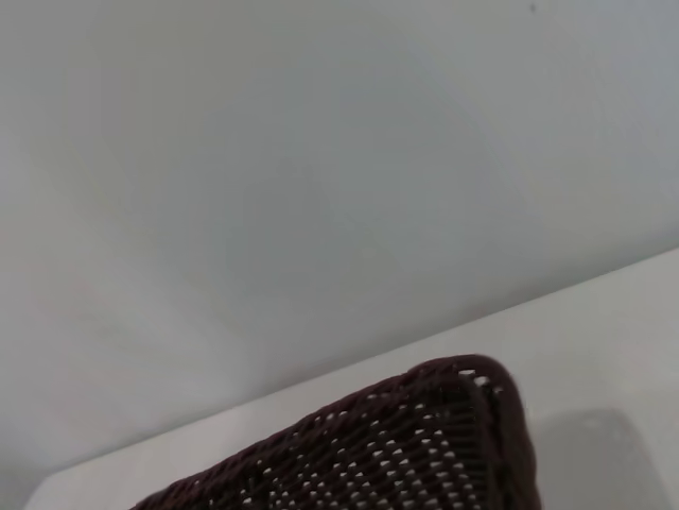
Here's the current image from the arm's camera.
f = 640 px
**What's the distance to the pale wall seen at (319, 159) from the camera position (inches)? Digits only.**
15.4

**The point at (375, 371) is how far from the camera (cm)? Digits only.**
47.8

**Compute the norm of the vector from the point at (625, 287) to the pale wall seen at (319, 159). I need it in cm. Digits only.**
19.8

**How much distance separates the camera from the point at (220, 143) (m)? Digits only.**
0.397

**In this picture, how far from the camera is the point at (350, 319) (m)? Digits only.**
0.476

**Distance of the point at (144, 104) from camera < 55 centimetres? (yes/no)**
yes

